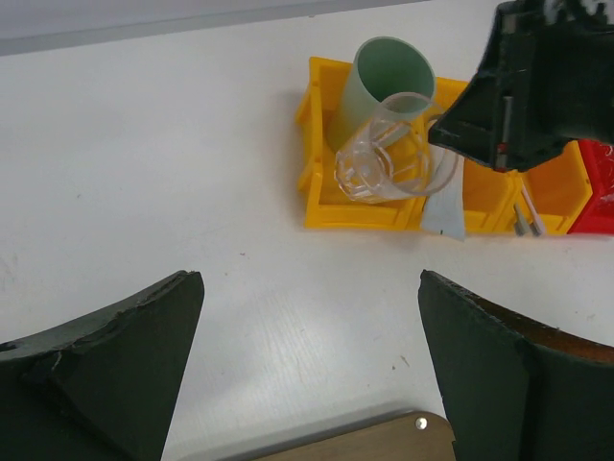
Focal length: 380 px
| camera range to the surface at (105, 255) | 370 mm |
| camera depth of the surface at (499, 320) | 92 mm |
| far object the surface at (80, 231) vs the surface at (294, 185) | the surface at (294, 185) |
| est. distance the surface at (499, 320) to the surface at (361, 297) | 341 mm |
| camera-nearest of the surface at (425, 424) and the surface at (245, 68) | the surface at (425, 424) |
| range to the surface at (361, 297) | 428 mm |
| true distance the surface at (425, 424) to the surface at (245, 68) | 458 mm |
